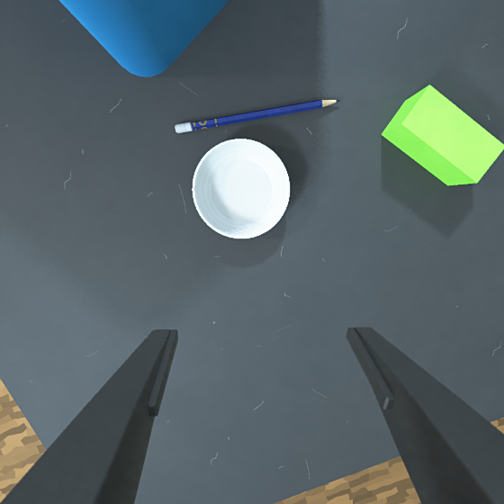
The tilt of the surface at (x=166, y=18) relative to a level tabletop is 90 degrees.
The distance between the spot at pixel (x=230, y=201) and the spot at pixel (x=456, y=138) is 19.3 centimeters.
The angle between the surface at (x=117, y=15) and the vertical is 0 degrees.
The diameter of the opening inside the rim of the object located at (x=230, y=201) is 8.1 centimeters.
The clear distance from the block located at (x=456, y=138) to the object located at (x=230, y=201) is 9.6 centimeters.
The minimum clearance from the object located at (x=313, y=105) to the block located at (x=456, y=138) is 4.9 centimeters.
